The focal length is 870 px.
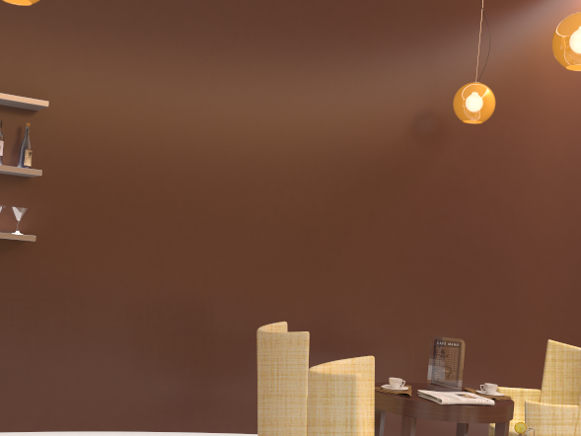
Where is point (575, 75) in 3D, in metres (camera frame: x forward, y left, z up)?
(6.95, -2.26, 1.13)

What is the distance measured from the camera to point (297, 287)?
6.53m

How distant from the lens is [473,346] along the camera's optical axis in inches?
266

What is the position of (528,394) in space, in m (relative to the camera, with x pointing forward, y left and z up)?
(5.85, -1.61, -1.19)

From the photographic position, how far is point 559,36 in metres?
4.41

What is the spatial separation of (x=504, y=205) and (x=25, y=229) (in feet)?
11.8

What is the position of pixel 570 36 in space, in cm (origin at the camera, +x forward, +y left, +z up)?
(436, -139, 90)

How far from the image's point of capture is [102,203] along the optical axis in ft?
19.9

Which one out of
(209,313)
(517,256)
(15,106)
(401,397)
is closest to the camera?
(401,397)

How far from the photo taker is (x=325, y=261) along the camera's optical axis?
658cm

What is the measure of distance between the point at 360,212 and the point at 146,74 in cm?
188

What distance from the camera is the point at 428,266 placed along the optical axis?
6.74m

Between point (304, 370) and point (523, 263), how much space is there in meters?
2.79

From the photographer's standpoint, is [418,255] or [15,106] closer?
[15,106]

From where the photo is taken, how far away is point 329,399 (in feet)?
10.1

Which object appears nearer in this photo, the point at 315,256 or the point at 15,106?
the point at 15,106

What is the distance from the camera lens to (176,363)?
6248 mm

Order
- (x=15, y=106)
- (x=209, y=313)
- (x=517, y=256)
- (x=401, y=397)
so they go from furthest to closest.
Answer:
(x=517, y=256) > (x=209, y=313) > (x=15, y=106) > (x=401, y=397)

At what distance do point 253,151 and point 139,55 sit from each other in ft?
3.45

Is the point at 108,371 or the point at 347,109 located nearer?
the point at 108,371

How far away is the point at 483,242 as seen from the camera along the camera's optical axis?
22.3 ft

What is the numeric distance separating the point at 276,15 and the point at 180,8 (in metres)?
0.72

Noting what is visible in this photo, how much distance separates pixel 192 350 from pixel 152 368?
31cm
